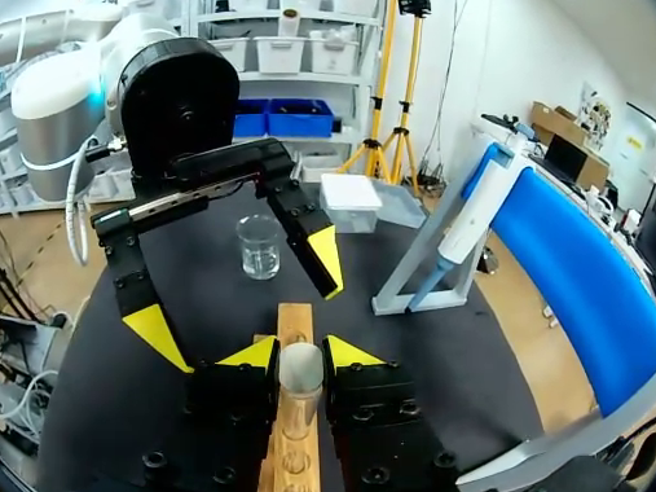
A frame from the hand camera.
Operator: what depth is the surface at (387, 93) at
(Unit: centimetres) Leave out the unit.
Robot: 198.4
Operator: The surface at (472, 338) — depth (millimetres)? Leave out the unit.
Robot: 363
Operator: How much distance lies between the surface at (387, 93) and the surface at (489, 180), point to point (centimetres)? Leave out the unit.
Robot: 218.4
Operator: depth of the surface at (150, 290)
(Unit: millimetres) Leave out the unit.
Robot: 108
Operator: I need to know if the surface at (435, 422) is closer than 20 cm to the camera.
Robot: No.
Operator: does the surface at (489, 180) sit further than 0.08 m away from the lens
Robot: Yes.
